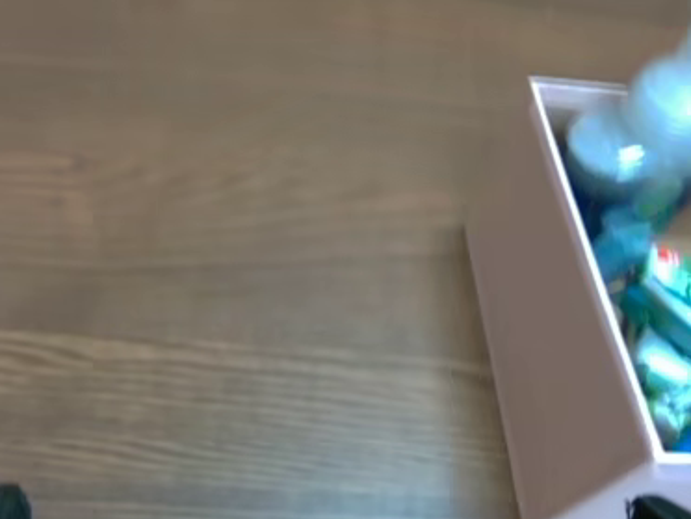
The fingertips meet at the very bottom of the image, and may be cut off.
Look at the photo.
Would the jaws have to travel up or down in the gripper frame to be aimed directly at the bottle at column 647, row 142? up
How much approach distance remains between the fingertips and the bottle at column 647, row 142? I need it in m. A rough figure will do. 0.19
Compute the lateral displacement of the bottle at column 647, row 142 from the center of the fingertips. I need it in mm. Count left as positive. -135
